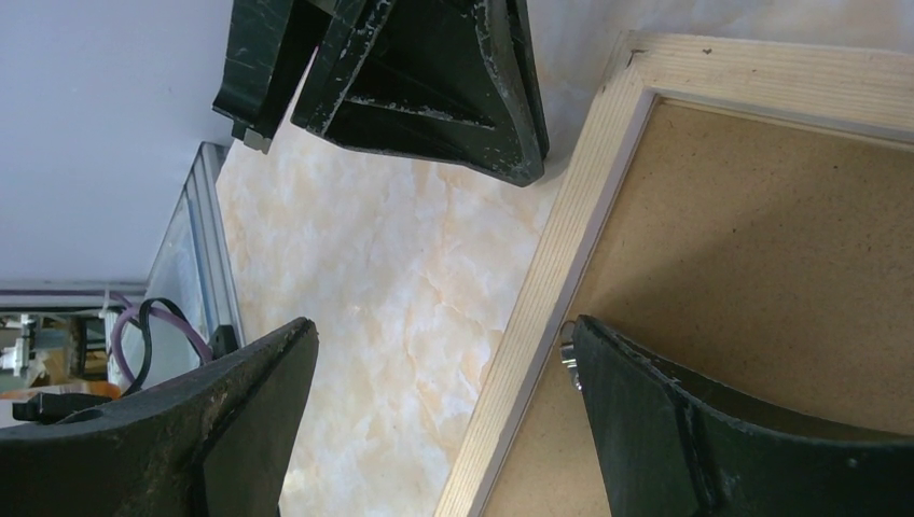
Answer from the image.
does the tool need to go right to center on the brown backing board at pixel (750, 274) yes
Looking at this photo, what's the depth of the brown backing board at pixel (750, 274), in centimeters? approx. 11.9 cm
